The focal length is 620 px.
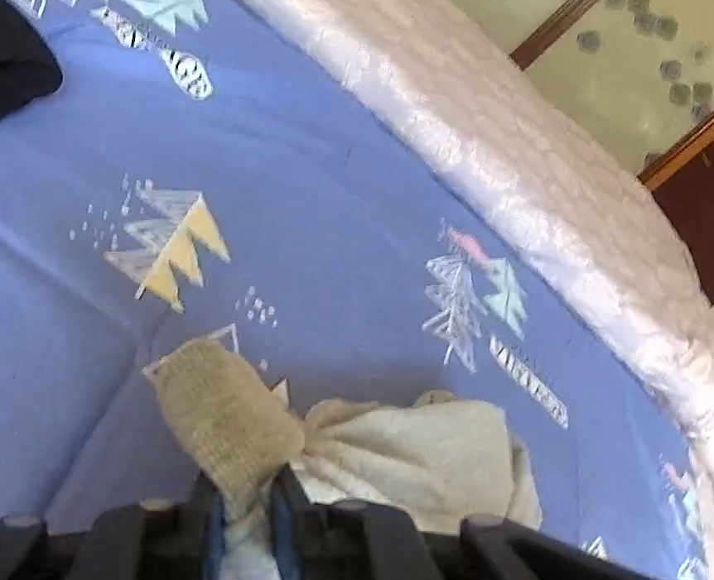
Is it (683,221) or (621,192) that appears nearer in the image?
(621,192)

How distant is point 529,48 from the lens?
2.032 m

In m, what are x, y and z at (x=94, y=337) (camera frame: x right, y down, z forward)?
(-0.157, 0.028, 0.348)

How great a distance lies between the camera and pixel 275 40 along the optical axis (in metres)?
0.824

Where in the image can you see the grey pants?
(413,451)

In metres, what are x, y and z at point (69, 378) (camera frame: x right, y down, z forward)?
(-0.161, 0.049, 0.319)

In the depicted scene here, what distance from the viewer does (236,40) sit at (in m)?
0.737

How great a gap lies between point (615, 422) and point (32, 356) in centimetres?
84.0

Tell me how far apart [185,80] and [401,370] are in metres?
0.360

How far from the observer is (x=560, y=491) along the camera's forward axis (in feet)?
2.146

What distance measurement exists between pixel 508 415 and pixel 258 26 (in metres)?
0.610

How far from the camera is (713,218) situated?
2435 millimetres

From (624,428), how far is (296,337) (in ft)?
2.160

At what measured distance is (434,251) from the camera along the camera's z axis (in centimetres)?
75.8

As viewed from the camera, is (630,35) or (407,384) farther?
(630,35)

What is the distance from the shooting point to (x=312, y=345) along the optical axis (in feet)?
1.618

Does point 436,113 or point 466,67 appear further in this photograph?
point 466,67

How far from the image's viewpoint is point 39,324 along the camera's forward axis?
1.064 feet

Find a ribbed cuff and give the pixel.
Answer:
[227, 426]

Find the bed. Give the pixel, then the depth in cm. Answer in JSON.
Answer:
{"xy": [7, 261], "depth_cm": 33.2}
